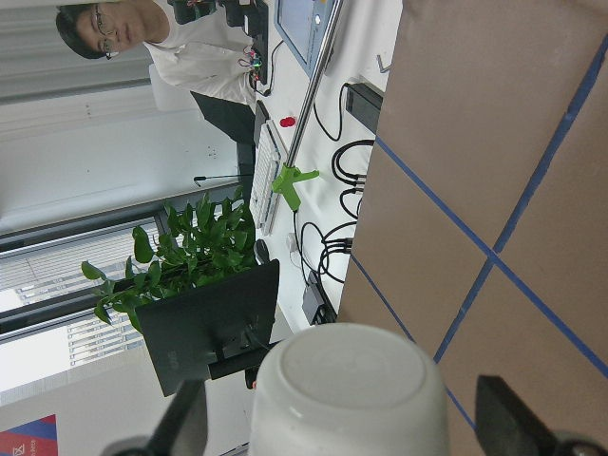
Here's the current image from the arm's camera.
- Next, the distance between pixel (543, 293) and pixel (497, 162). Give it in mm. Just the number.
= 132
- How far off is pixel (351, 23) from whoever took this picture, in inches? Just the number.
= 28.8
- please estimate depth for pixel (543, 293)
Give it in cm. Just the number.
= 41.9
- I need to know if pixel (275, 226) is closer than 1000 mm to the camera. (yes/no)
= no
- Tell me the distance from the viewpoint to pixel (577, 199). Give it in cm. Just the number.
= 36.5
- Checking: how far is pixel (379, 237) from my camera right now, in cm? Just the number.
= 67.5
